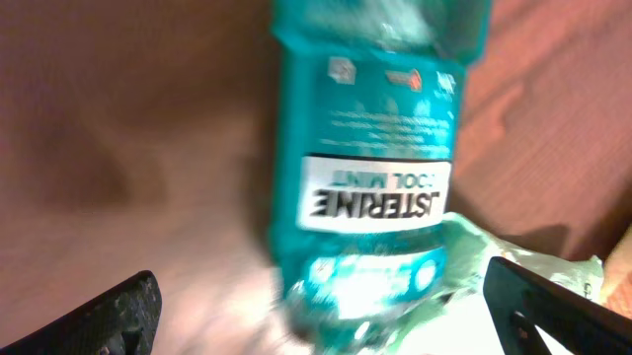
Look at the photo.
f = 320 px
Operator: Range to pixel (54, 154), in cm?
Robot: 11.1 cm
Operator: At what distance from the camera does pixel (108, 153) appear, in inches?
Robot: 4.6 in
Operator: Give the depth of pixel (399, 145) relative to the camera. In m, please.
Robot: 0.107 m
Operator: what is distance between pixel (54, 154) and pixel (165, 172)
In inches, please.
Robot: 1.4 in
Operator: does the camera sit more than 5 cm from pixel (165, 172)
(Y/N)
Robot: Y
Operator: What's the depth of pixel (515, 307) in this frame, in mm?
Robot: 78 mm
